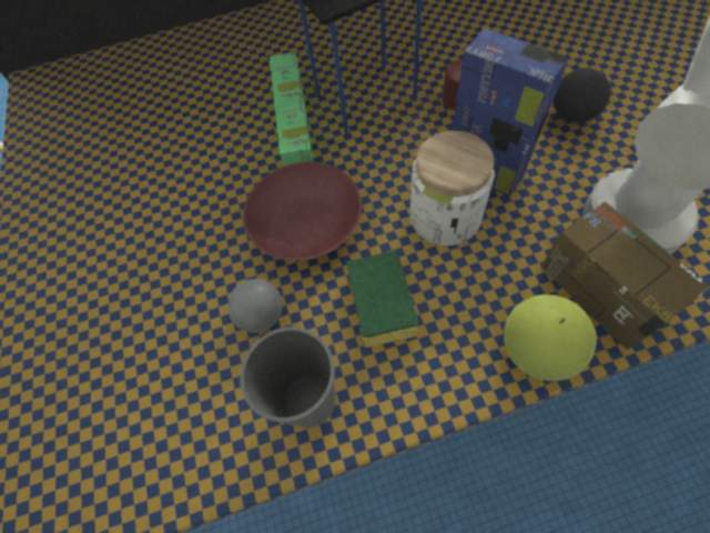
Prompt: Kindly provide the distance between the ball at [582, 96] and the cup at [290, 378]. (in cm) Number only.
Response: 48

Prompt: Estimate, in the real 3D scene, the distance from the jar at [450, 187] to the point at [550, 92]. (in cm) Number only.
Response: 13

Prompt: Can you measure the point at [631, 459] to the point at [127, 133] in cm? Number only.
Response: 138

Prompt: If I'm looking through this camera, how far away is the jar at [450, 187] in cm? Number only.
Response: 44

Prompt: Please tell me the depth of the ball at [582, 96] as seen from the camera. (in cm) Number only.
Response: 55

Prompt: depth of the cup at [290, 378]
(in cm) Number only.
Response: 45

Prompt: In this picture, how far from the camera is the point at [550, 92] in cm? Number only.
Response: 43

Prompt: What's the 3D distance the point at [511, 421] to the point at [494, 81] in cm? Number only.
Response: 106

